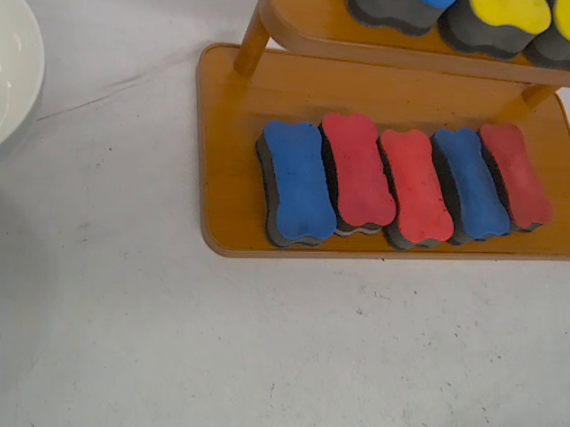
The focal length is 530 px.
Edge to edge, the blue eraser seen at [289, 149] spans 3.6 centimetres.
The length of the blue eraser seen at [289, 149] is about 6.9 centimetres.
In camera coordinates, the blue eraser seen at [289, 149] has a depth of 31.2 centimetres.
